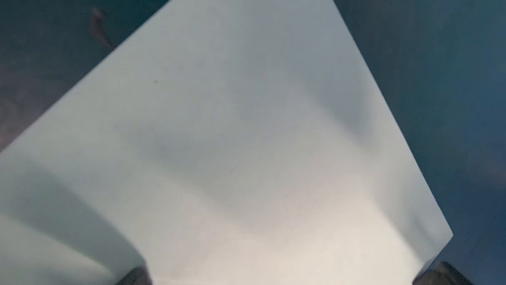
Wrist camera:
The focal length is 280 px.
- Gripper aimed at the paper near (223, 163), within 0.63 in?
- Nope
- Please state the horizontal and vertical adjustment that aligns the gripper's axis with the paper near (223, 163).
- 0.8 in to the left, 1.2 in up
